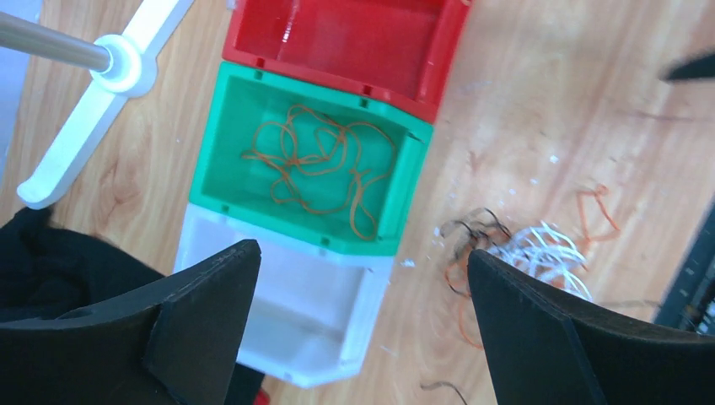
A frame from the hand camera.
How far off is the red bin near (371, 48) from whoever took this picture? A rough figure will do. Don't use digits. Thirty-five centimetres.
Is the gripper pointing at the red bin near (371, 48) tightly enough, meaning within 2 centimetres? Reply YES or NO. NO.
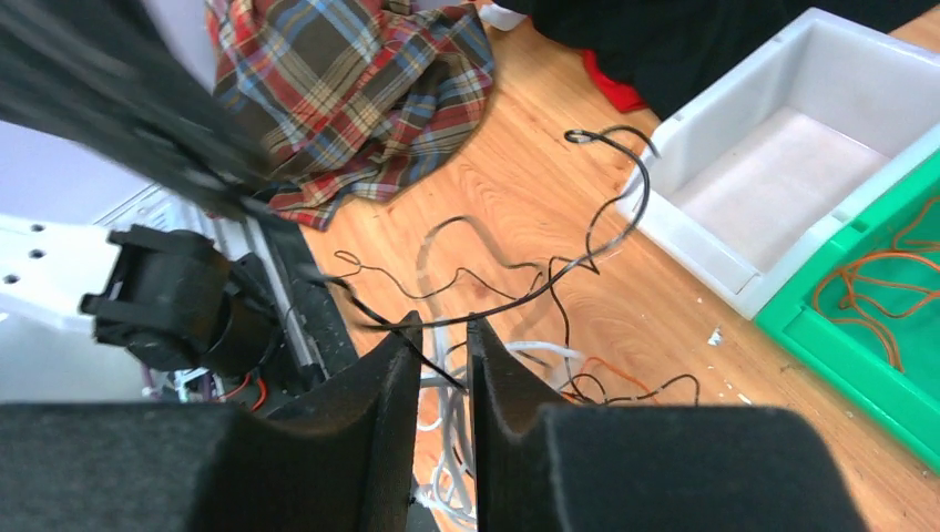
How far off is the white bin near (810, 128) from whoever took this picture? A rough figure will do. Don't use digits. Thirty-six centimetres.
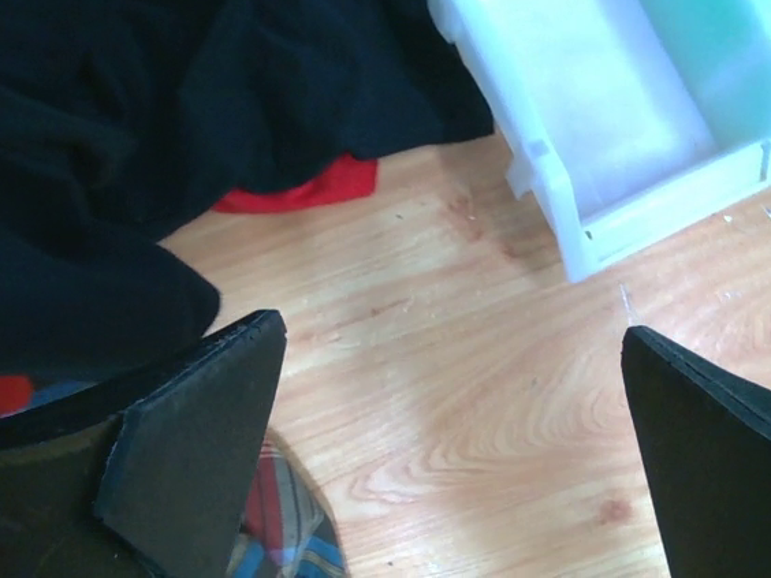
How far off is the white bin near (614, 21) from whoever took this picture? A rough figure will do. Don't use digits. Thirty-two centimetres.
